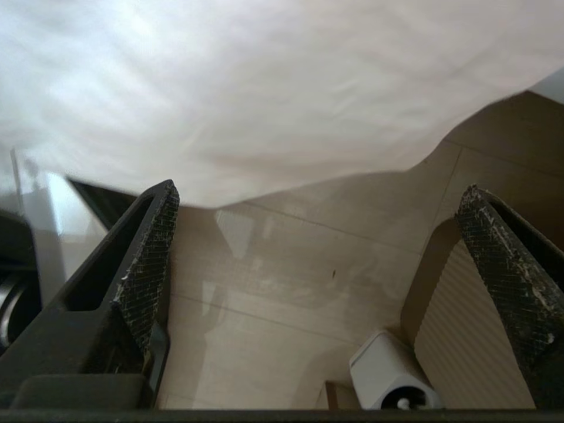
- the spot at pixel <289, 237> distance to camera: 68.5cm.
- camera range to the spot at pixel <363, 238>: 67.9cm.
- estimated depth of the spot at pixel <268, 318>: 73.6cm.
